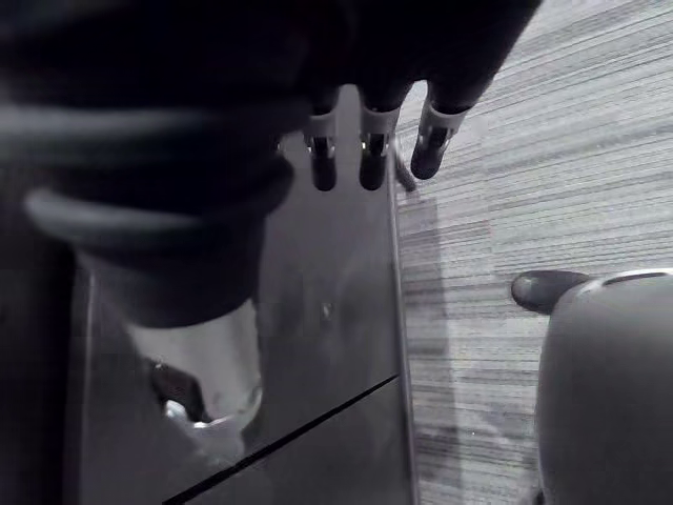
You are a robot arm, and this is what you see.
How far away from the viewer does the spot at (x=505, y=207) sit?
Estimated at 593 mm.
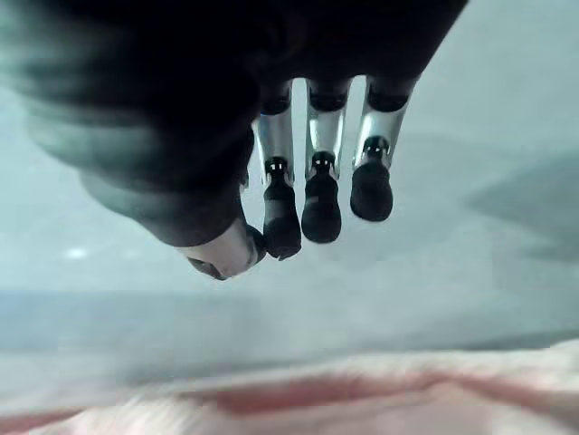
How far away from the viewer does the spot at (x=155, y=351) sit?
Estimated at 151 mm.
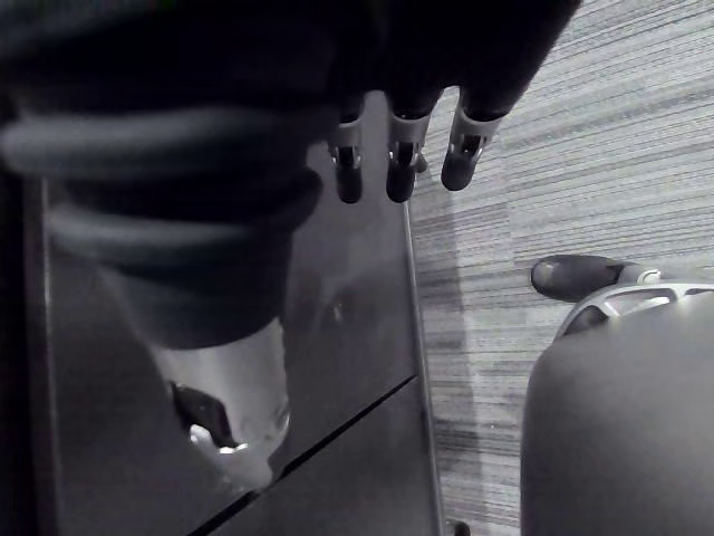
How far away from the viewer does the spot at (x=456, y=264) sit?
Estimated at 634 mm.
